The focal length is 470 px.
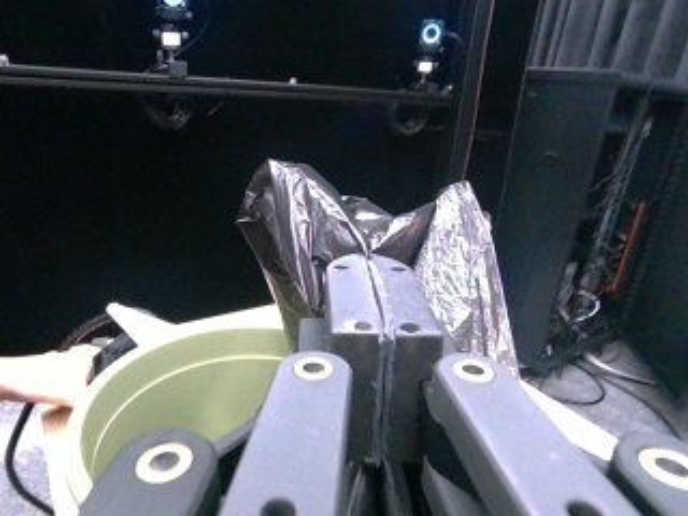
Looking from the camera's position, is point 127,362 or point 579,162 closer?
point 127,362

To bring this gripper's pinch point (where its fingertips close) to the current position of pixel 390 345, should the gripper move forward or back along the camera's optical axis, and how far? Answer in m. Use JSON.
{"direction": "back", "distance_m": 0.033}

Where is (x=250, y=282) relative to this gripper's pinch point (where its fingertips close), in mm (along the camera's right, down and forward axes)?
(-310, 74, 1403)

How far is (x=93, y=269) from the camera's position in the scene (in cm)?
122.9

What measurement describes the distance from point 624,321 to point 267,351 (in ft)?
7.080

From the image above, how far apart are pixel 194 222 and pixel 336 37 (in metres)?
0.693

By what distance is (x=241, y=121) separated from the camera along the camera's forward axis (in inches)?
51.25

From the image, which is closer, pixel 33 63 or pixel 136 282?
pixel 33 63

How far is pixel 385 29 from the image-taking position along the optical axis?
4.819ft

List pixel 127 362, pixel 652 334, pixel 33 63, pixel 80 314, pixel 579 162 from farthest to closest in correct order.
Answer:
1. pixel 652 334
2. pixel 579 162
3. pixel 80 314
4. pixel 33 63
5. pixel 127 362

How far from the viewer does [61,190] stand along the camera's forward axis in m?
1.117

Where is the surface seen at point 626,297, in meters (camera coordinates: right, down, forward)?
(1.216, 0.172, 2.078)

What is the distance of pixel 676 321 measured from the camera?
5.771ft

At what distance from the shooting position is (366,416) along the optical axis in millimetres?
80

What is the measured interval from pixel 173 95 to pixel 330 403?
1.237 meters

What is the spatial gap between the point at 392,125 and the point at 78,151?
0.964m

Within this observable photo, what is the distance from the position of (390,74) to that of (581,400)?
141.3 centimetres

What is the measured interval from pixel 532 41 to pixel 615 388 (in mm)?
1392

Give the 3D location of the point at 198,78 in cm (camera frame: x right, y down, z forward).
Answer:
(-35.7, -44.1, 112.5)

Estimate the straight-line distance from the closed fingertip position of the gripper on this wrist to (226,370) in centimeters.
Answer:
30.0

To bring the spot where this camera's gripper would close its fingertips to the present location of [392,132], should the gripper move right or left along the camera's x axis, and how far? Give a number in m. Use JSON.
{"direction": "right", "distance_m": 0.161}

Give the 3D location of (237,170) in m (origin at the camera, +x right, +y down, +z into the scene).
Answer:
(-0.313, -0.255, 1.354)

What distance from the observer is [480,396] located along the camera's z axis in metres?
0.066

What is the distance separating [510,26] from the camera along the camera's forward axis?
1.515 meters

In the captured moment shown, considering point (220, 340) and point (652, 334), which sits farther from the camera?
point (652, 334)

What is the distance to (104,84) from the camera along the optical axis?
1.010 m

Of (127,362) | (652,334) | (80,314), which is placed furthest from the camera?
(652,334)
